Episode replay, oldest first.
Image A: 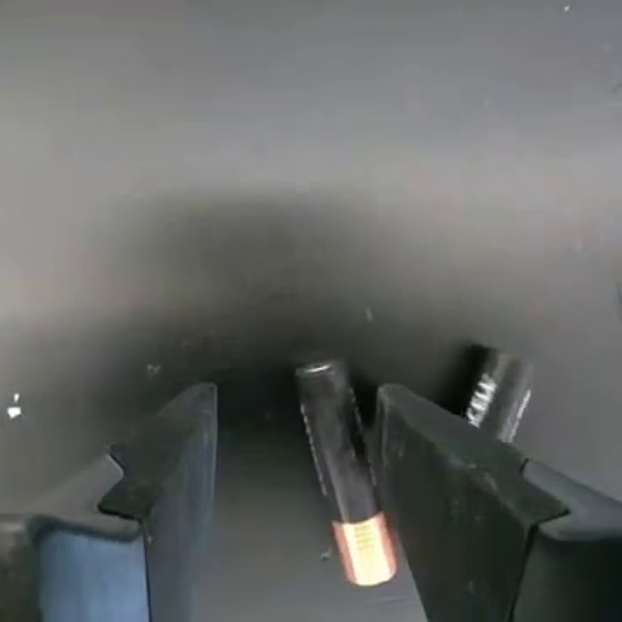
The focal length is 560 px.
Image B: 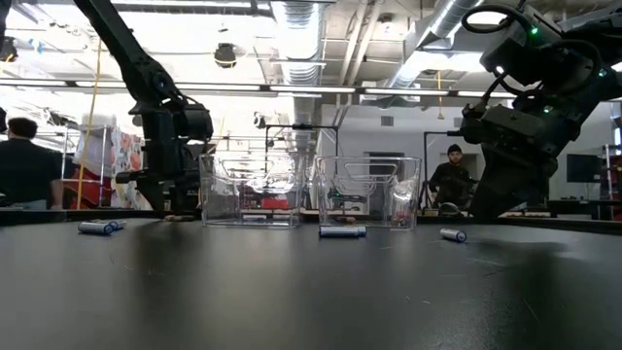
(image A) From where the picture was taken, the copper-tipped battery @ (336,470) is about 105 mm away.
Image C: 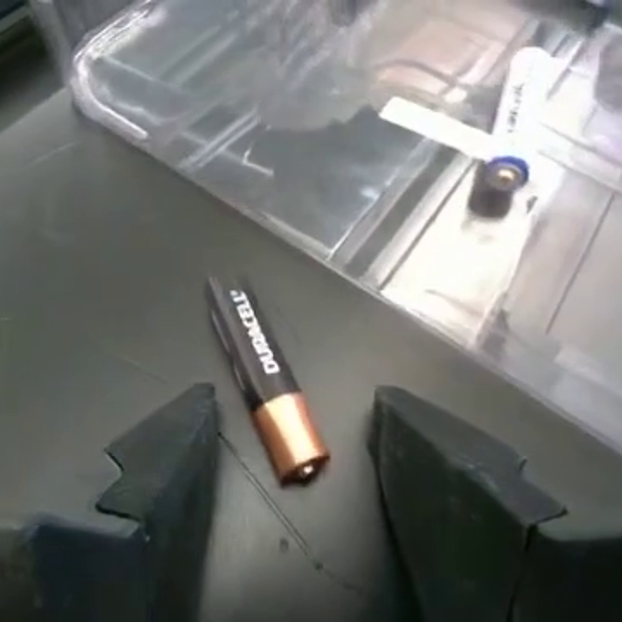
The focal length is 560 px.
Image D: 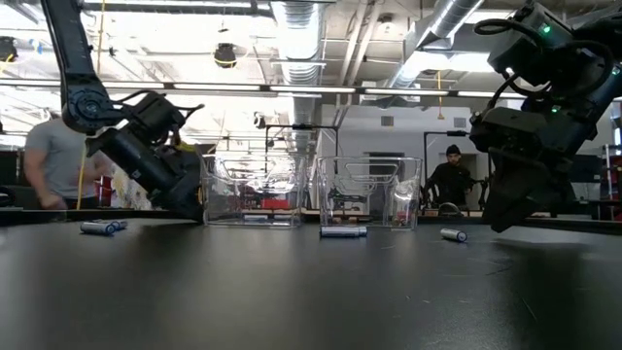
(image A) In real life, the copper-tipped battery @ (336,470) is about 43 mm long.
